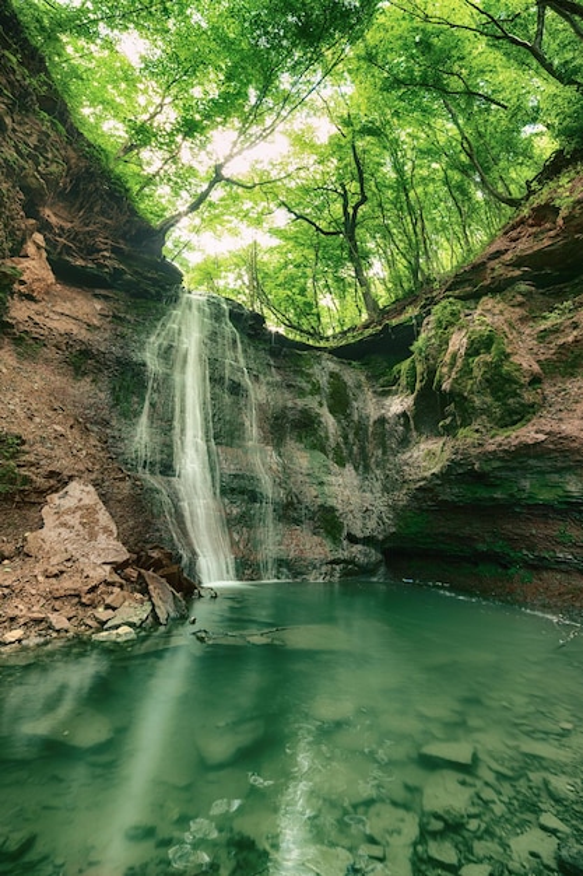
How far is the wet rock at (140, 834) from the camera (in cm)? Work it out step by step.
Edges: (125, 835), (157, 830)
Real size ≈ 16.7 cm
Size in pixels = √((157 - 125)² + (835 - 830)²) = 32 px
Focal length ≈ 420 px
Distance from the camera = focal length × real size / size in pixels = 420 × 16.7 / 32 = 219.2 cm
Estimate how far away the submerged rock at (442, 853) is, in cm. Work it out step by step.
Edges: (427, 844), (458, 862)
Real size ≈ 18.2 cm
Size in pixels = √((458 - 427)² + (862 - 844)²) = 36 px
Distance from the camera = focal length × real size / size in pixels = 420 × 18.2 / 36 = 212.3 cm
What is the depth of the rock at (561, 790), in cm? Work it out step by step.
Edges: (546, 788), (576, 788)
Real size ≈ 18.7 cm
Size in pixels = 576 - 546 = 30 px
Distance from the camera = focal length × real size / size in pixels = 420 × 18.7 / 30 = 261.8 cm
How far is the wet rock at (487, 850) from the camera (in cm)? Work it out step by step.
Edges: (472, 850), (505, 852)
Real size ≈ 16.7 cm
Size in pixels = √((505 - 472)² + (852 - 850)²) = 33 px
Distance from the camera = focal length × real size / size in pixels = 420 × 16.7 / 33 = 212.5 cm
